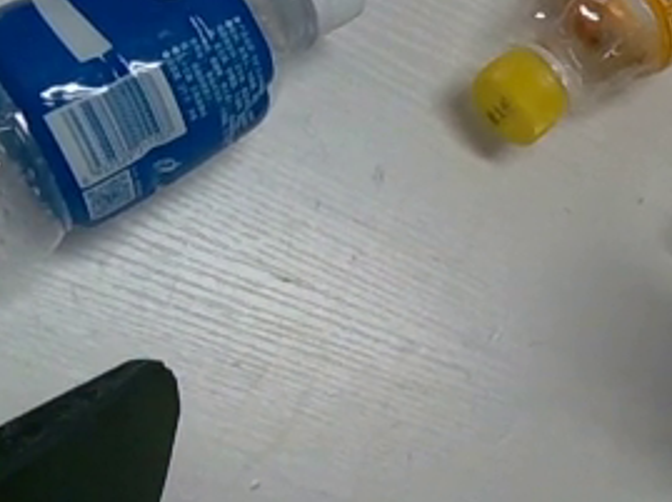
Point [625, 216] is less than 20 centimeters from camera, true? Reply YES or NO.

NO

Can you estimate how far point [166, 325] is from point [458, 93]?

around 13.8 centimeters

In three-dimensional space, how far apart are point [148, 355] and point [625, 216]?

around 19.3 centimeters

